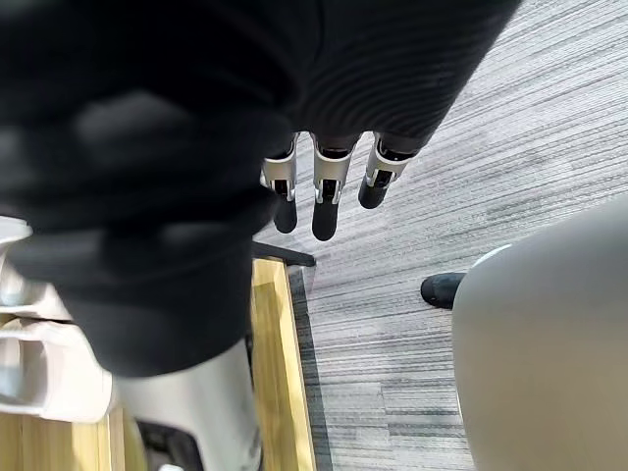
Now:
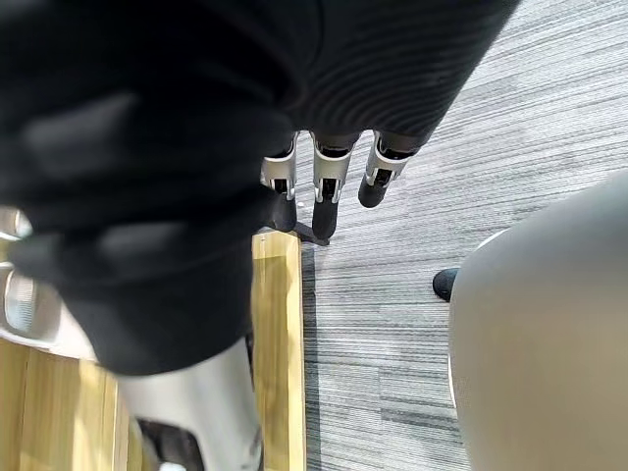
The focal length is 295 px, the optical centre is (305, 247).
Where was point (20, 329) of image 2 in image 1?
[9, 395]
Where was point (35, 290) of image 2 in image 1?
[22, 355]
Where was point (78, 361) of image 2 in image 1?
[70, 424]
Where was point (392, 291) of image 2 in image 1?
[383, 304]
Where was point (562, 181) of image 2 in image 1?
[529, 177]
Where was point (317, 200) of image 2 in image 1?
on the gripper
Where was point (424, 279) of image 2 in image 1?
[412, 287]
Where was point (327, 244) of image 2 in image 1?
[314, 264]
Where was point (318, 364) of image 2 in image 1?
[320, 386]
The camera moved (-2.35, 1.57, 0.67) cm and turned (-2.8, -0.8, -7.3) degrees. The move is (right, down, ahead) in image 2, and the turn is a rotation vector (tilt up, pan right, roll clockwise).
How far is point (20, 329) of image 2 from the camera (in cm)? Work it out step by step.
Match in image 1: (9, 395)
Lens distortion: too large to triangulate
Depth ≈ 30.5 cm
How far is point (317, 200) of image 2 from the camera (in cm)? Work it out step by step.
Match in image 1: it moves with the camera, so can't triangulate
Depth ≈ 16.7 cm
